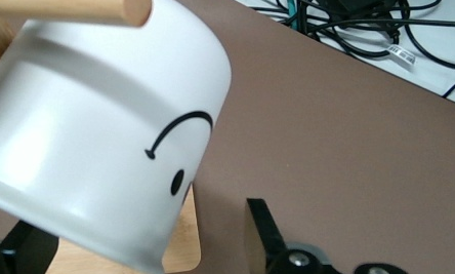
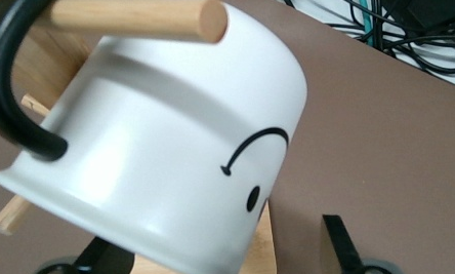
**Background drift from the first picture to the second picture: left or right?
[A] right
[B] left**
A

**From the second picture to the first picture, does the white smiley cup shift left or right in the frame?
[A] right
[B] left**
B

